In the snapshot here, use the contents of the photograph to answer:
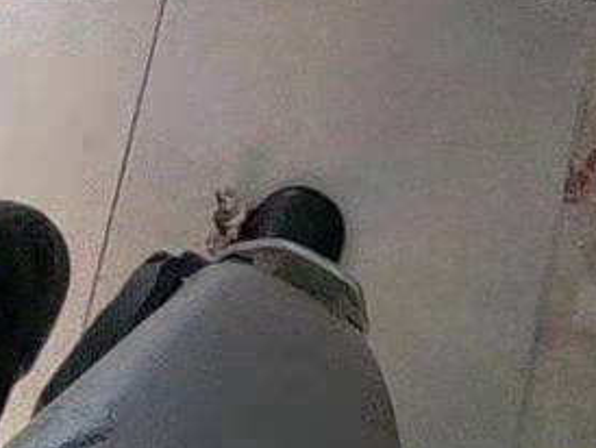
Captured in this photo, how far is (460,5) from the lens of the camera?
59.5cm

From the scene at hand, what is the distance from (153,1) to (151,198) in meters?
0.13

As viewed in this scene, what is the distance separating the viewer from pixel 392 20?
0.59m

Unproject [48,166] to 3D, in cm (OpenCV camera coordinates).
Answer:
(-16.8, -3.9, 58.5)

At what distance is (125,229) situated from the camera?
23.36 inches

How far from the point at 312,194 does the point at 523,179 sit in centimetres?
14.8

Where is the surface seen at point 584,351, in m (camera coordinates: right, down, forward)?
(0.199, 0.088, 0.635)

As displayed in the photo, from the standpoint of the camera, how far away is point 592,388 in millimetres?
639

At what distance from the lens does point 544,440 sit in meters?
0.64

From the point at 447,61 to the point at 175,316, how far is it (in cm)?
46.3

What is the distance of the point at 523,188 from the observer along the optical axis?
0.62 meters

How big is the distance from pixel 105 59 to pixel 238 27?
0.09m

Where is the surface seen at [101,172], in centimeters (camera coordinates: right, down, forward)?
(-13.3, -3.5, 58.8)

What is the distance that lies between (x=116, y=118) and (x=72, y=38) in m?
0.06

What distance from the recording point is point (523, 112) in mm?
609

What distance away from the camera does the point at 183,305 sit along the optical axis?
0.589 feet

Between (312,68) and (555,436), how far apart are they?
31.0 centimetres

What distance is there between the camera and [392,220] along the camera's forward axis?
611 millimetres
